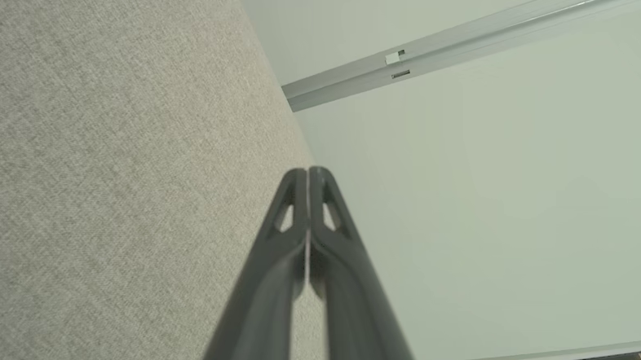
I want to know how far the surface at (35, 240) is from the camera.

14.8 cm.

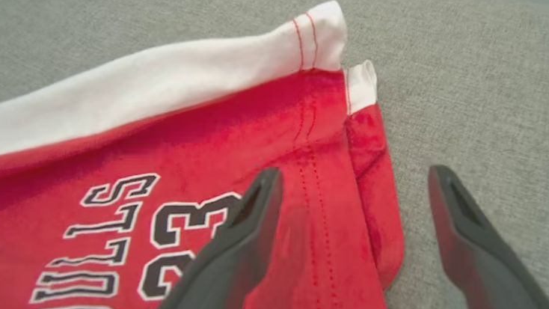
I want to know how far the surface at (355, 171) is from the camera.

13.5 cm.

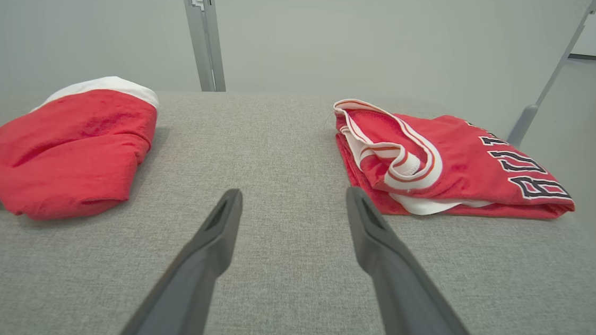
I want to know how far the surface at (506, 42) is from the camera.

70.6 cm.

